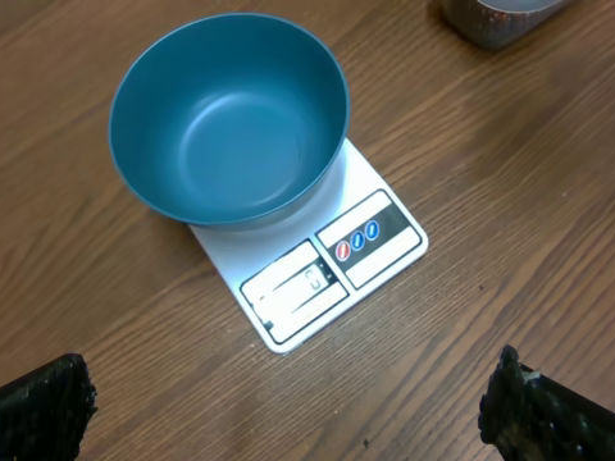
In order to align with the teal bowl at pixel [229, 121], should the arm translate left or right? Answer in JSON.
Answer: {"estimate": "left"}
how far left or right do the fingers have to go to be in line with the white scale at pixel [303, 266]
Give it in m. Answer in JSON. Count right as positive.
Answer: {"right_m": 0.006}
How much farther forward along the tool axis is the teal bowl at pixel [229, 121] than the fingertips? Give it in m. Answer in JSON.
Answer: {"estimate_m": 0.287}
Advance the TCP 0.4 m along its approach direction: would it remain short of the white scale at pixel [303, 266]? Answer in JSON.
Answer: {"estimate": false}
